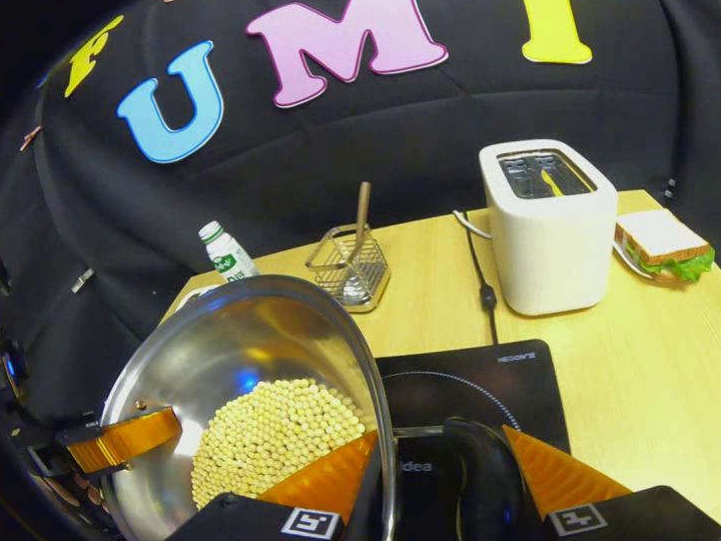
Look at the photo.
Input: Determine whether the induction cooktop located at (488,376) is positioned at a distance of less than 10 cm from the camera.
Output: no
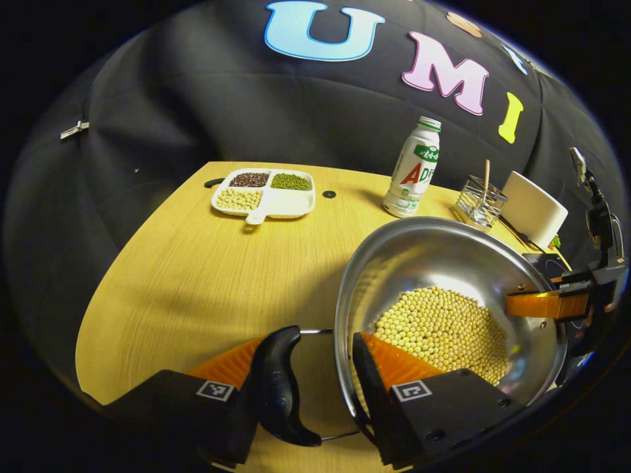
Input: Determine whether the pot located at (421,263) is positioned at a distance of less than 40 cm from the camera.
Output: yes
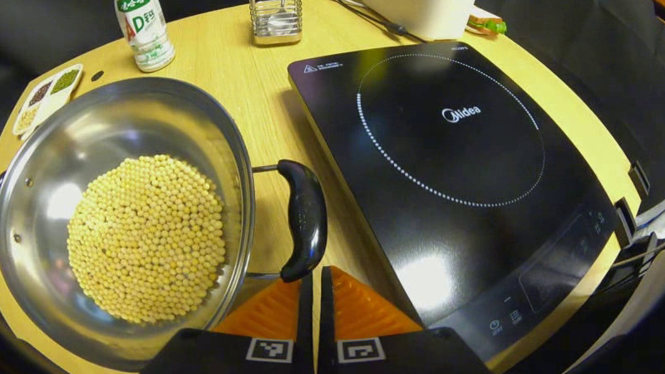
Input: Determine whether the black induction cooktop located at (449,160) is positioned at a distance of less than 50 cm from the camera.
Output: yes
